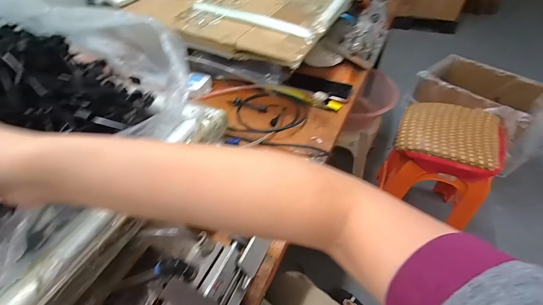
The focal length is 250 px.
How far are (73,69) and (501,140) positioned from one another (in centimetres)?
113.8

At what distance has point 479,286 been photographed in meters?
0.114

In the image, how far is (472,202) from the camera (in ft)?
2.750

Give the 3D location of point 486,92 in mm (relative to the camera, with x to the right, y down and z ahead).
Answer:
(1053, -295, 1209)

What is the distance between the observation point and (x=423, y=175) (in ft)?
2.959

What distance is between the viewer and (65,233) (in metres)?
0.226

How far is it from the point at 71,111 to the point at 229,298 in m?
0.287

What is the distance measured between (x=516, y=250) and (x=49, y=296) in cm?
174.1

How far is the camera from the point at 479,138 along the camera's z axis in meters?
0.801

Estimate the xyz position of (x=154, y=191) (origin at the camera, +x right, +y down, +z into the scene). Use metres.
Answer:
(-0.083, 0.027, 0.174)

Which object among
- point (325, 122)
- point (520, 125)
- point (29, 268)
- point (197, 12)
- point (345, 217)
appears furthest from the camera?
point (520, 125)

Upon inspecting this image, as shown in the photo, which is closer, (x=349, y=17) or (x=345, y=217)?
(x=345, y=217)

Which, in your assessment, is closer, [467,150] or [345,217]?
[345,217]

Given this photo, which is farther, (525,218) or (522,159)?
(525,218)

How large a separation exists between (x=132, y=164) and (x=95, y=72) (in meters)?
0.352

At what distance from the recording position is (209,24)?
1.938 ft

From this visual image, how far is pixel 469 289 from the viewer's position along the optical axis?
4.51 inches

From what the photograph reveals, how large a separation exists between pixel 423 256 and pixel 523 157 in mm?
1348

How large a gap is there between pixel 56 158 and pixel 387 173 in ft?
3.798

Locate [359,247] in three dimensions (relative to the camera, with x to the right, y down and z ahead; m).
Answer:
(0.055, 0.060, 0.156)

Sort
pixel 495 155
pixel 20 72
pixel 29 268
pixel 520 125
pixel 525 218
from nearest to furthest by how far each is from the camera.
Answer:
pixel 29 268, pixel 20 72, pixel 495 155, pixel 520 125, pixel 525 218

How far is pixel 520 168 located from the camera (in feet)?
3.925

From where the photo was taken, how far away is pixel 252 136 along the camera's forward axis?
1.684ft
